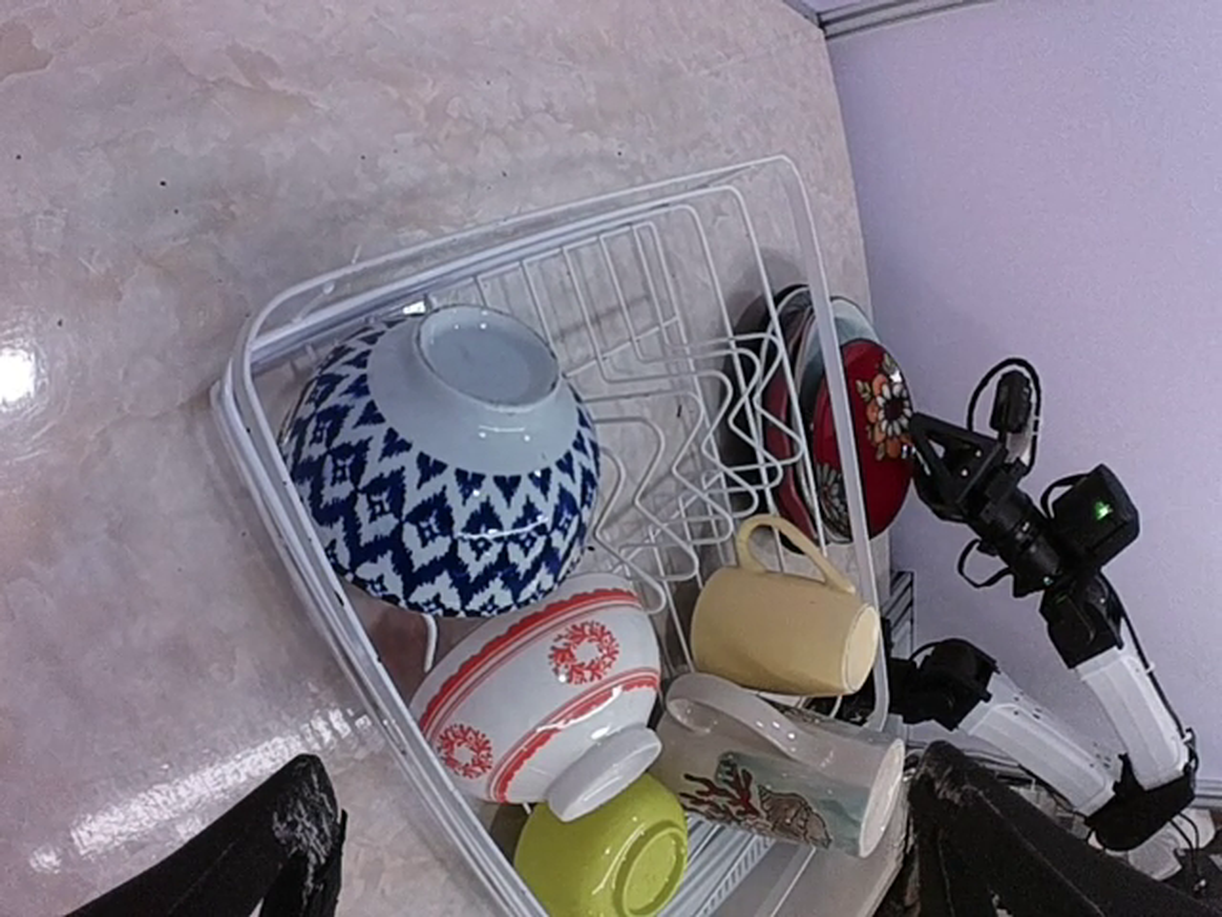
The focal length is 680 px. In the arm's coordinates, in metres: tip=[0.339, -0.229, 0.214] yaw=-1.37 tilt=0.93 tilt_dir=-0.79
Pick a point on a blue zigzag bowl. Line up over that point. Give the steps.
Blue zigzag bowl: at (440, 444)
Going straight down, the gripper lands at: (226, 600)
Gap right in the picture ~ 0.033 m
Gap up in the picture ~ 0.056 m
Picture right, in the arm's axes = (cos(yaw), sin(yaw)) = (cos(-1.37), sin(-1.37)) = (0.199, -0.980)
Picture up, in the arm's axes = (-sin(yaw), cos(yaw)) = (0.980, 0.199)
Move = gap right * picture right + gap up * picture up = 0.033 * (0.199, -0.980) + 0.056 * (0.980, 0.199) = (0.061, -0.021) m
Target = tip + move = (0.339, -0.229) + (0.061, -0.021) = (0.400, -0.250) m
Length of the move = sqrt(0.061**2 + (-0.021)**2) = 0.065 m
Lined up already (within 0.02 m)? 0.065 >= 0.02, so no
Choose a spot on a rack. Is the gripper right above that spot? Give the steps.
Rack: at (638, 281)
Going straight down, the gripper lands at: (226, 600)
Gap right in the picture ~ 0.251 m
Gap up in the picture ~ 0.162 m
Picture right, in the arm's axes = (cos(yaw), sin(yaw)) = (cos(-1.37), sin(-1.37)) = (0.199, -0.980)
Picture up, in the arm's axes = (-sin(yaw), cos(yaw)) = (0.980, 0.199)
Move = gap right * picture right + gap up * picture up = 0.251 * (0.199, -0.980) + 0.162 * (0.980, 0.199) = (0.209, -0.214) m
Target = tip + move = (0.339, -0.229) + (0.209, -0.214) = (0.548, -0.443) m
Length of the move = sqrt(0.209**2 + (-0.214)**2) = 0.299 m
Lined up (within 0.02 m)? 0.299 >= 0.02, so no
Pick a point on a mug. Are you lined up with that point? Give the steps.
Mug: at (774, 631)
Going straight down, the gripper lands at: (226, 600)
Gap right in the picture ~ 0.280 m
Gap up in the picture ~ -0.054 m
Picture right, in the arm's axes = (cos(yaw), sin(yaw)) = (cos(-1.37), sin(-1.37)) = (0.199, -0.980)
Picture up, in the arm's axes = (-sin(yaw), cos(yaw)) = (0.980, 0.199)
Move = gap right * picture right + gap up * picture up = 0.280 * (0.199, -0.980) + (-0.054) * (0.980, 0.199) = (0.003, -0.285) m
Target = tip + move = (0.339, -0.229) + (0.003, -0.285) = (0.342, -0.514) m
Length of the move = sqrt(0.003**2 + (-0.285)**2) = 0.285 m
Lined up (within 0.02 m)? 0.285 >= 0.02, so no
